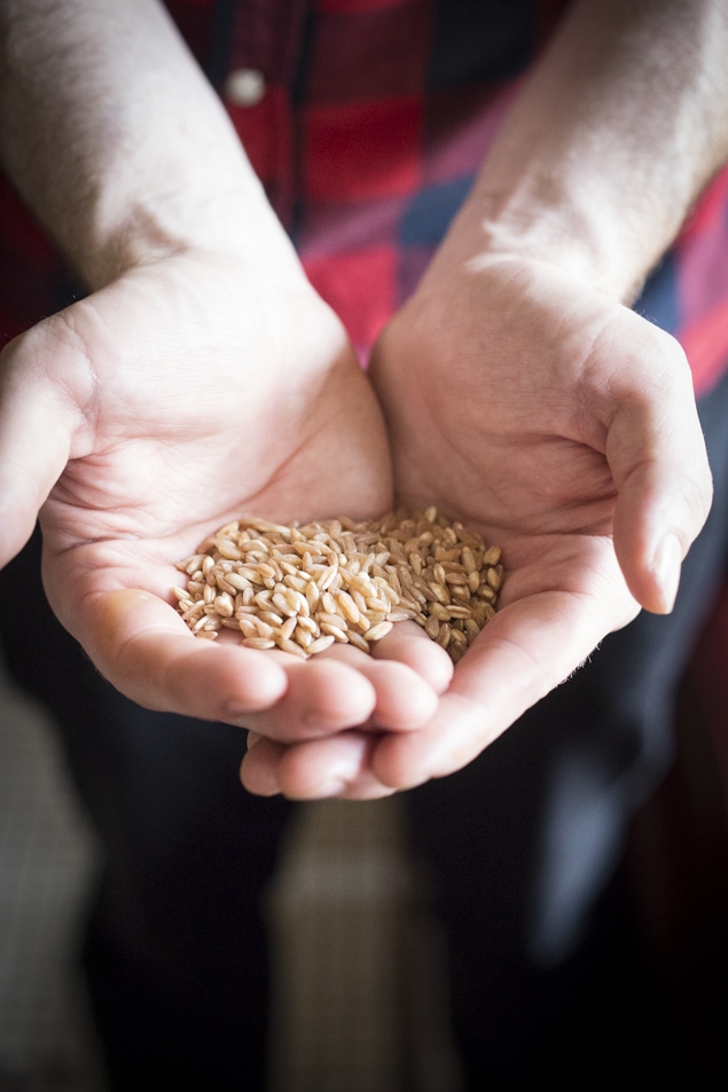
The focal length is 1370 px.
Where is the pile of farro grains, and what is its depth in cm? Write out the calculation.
Position in the image: (341, 581)
Endpoints: (173, 590), (501, 576)
Size in the image = sqrt((501 - 173)**2 + (590 - 576)**2) = 328 px
Physical size ~ 9.8 cm
Depth = focal length * physical size / size in the image = 1370 * 9.8 / 328 = 40.9 cm
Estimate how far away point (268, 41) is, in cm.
44.2
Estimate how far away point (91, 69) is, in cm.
41.9
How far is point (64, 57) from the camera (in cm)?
41.7
